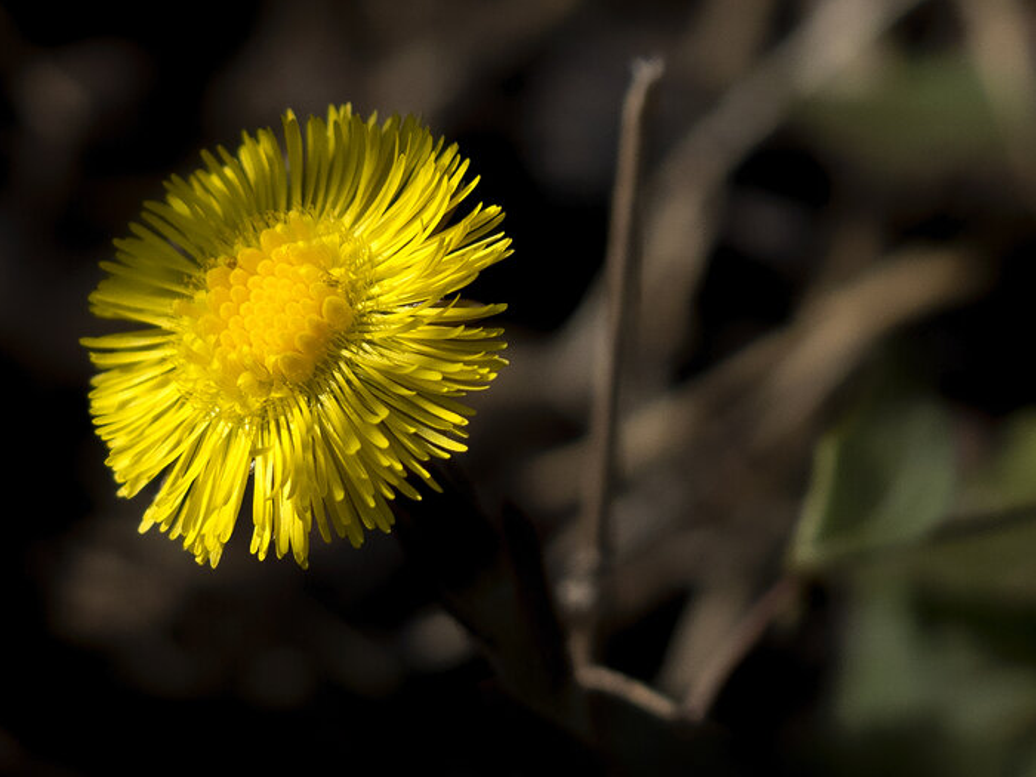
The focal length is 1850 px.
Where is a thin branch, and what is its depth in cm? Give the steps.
Location: (607, 373)
Edge pixels: (580, 662), (644, 62)
Size in the image = √((644 − 580)² + (662 − 62)²) = 603 px
True size ≈ 3.6 cm
Depth = focal length × true size / size in the image = 1850 × 3.6 / 603 = 11.0 cm
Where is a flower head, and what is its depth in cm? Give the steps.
Location: (295, 335)
Edge pixels: (166, 527), (428, 133)
Size in the image = √((428 − 166)² + (527 − 133)²) = 473 px
True size ≈ 2.5 cm
Depth = focal length × true size / size in the image = 1850 × 2.5 / 473 = 9.8 cm
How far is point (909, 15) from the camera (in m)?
0.151
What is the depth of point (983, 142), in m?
0.141
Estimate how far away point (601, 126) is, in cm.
15.7
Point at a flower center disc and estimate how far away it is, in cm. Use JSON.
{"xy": [267, 314], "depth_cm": 9.6}
